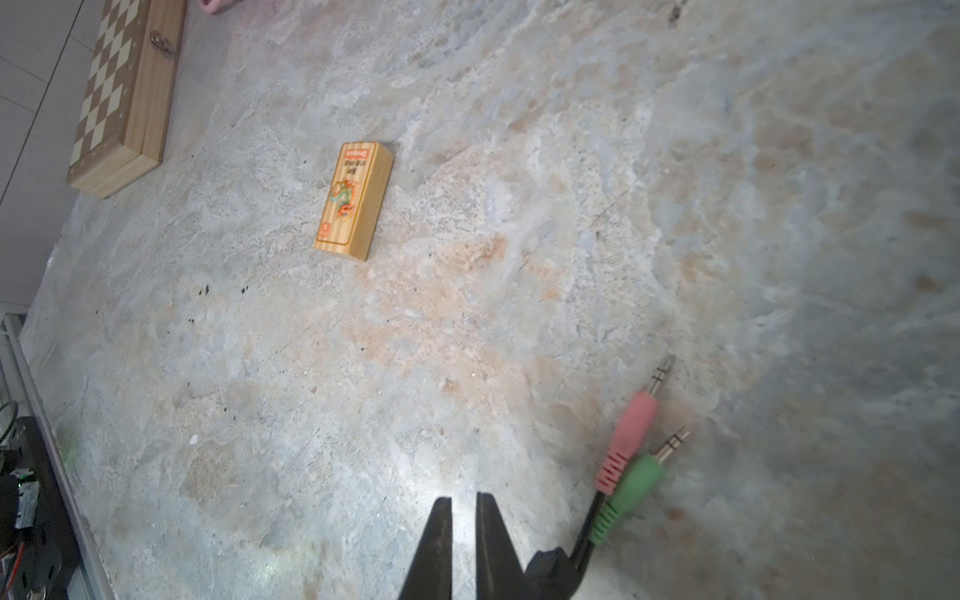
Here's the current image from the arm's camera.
Question: Find the wooden chessboard box at (125, 113) in the image. Is the wooden block at (351, 211) to the right or left of it?
Answer: right

Question: Relative to the wooden chessboard box at (125, 113), is the wooden block at (351, 211) up or down in the image?
Answer: down

Question: Looking at this image, if the gripper moves 0.13 meters forward, will the fingertips travel beyond the wooden chessboard box at (125, 113)?
Answer: nope

Question: Is the wooden chessboard box at (125, 113) a place that the wooden block at (351, 211) reaches by moving closer to the camera or farther from the camera?
Answer: farther

